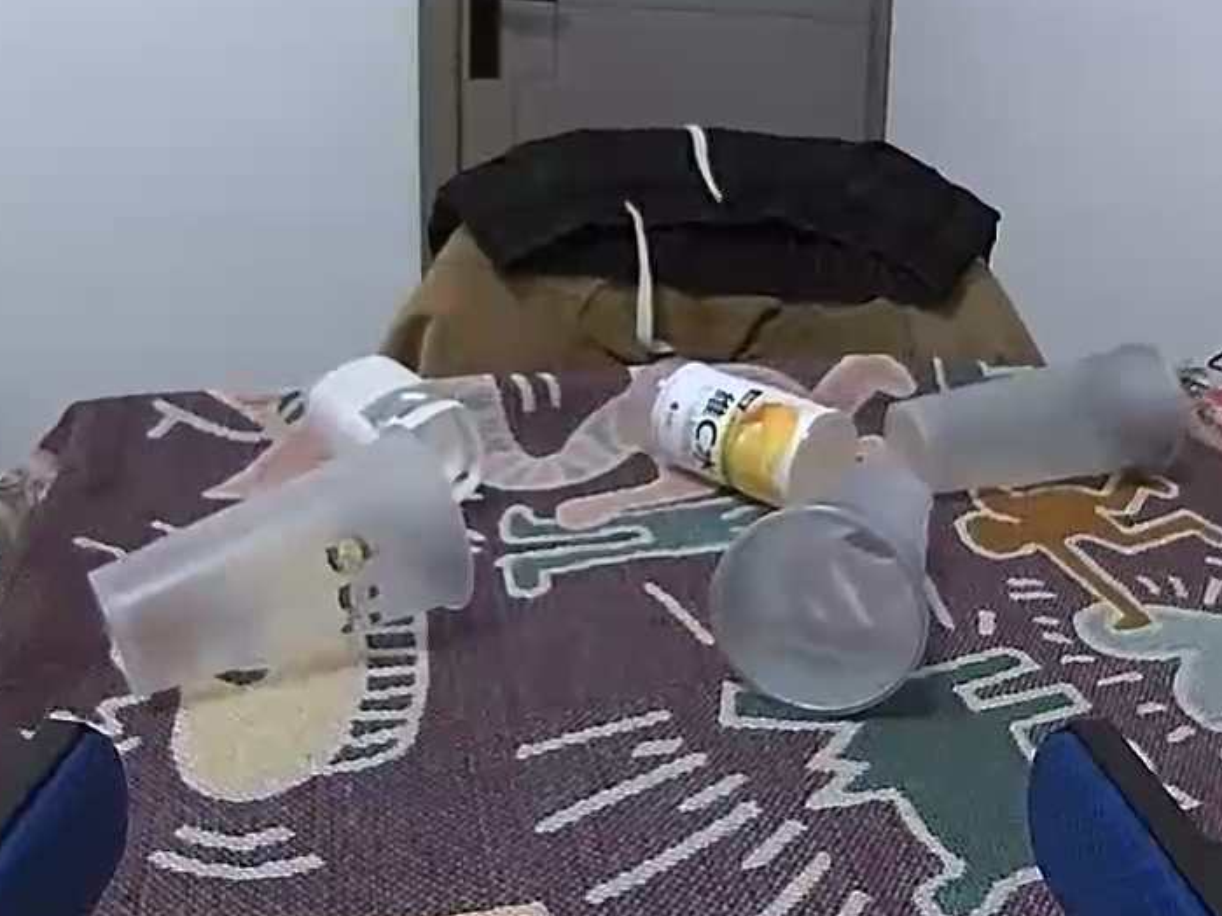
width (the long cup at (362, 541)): 7 centimetres
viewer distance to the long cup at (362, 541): 43 centimetres
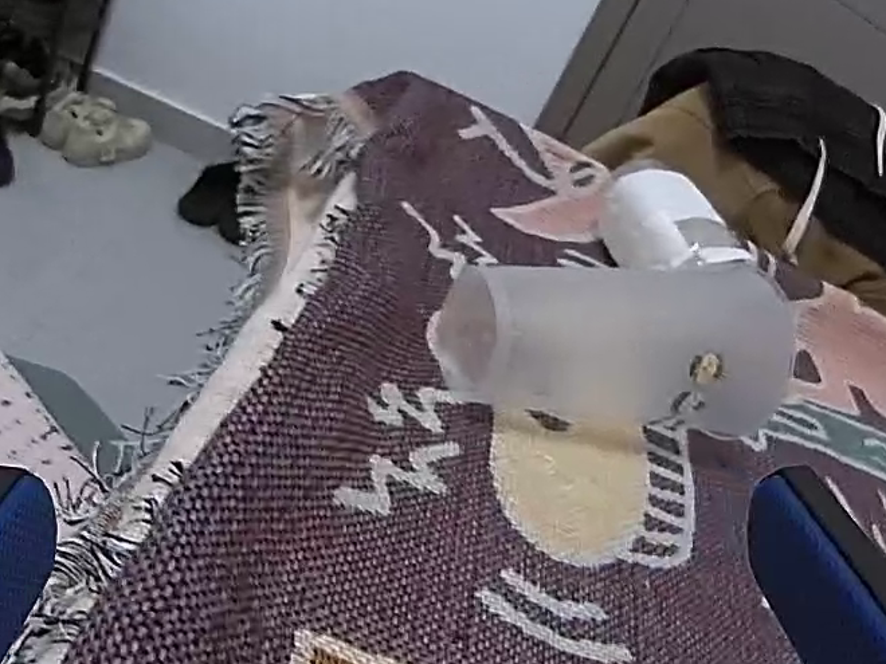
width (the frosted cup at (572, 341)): 7 centimetres
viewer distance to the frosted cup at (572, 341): 33 centimetres
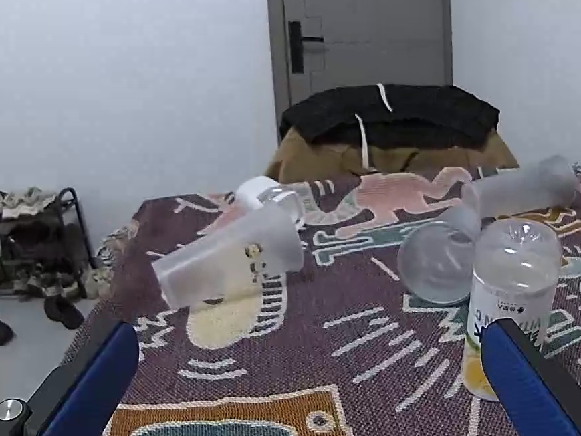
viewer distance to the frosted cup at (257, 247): 42 centimetres
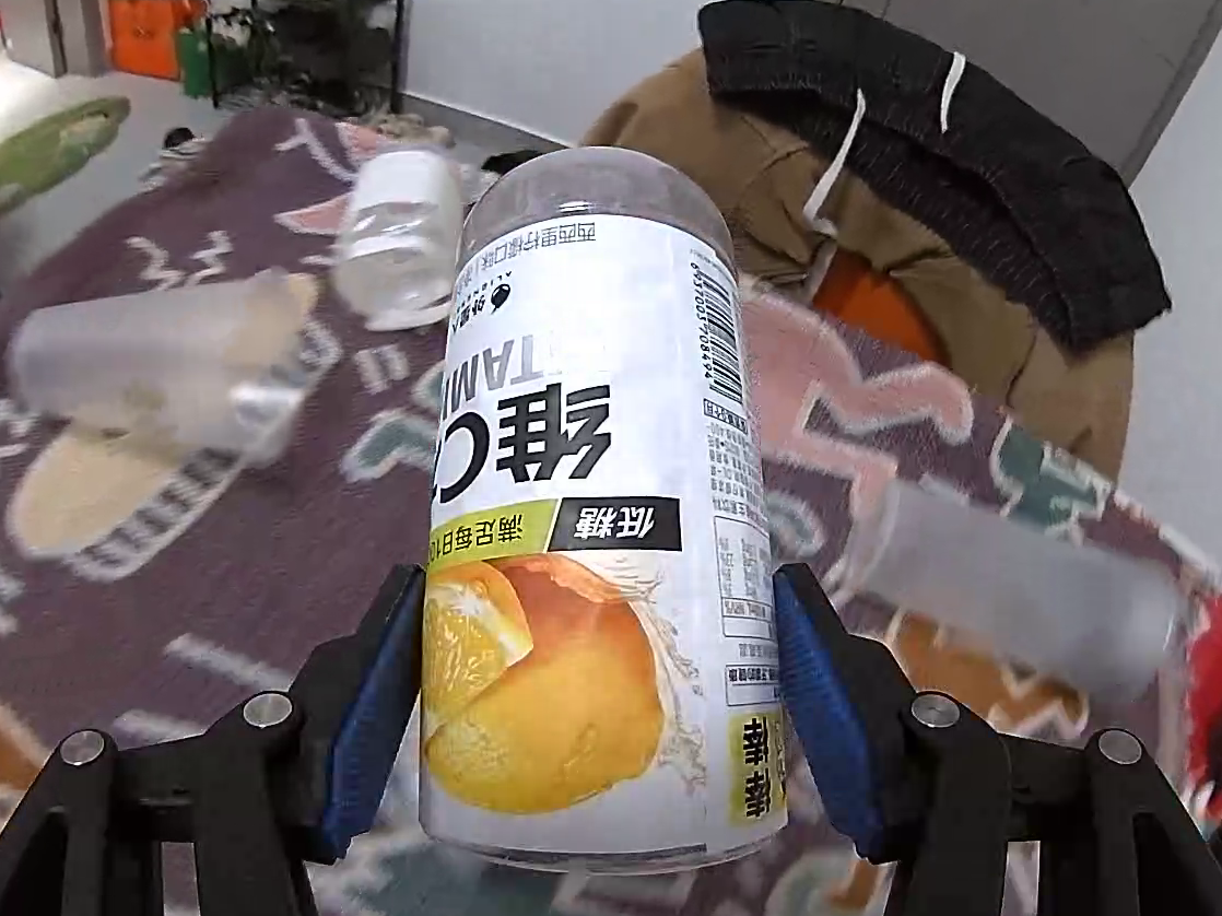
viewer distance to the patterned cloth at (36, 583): 22 centimetres
